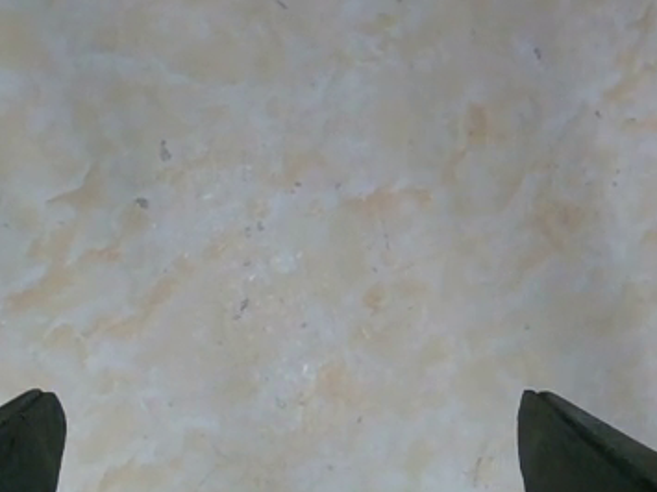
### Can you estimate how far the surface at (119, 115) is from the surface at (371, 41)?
It's about 13.5 centimeters.

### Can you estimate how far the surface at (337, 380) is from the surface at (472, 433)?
It's about 9.5 centimeters.

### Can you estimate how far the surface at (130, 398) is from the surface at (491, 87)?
It's about 25.3 centimeters.

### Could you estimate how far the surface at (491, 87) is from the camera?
Somewhere near 44.8 centimeters.

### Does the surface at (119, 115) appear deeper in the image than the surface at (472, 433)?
No

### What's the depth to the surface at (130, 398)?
Its depth is about 35.8 centimeters.

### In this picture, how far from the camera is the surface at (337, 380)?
It's roughly 40.8 centimeters from the lens.

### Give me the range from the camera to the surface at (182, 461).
It's about 37.0 centimeters away.

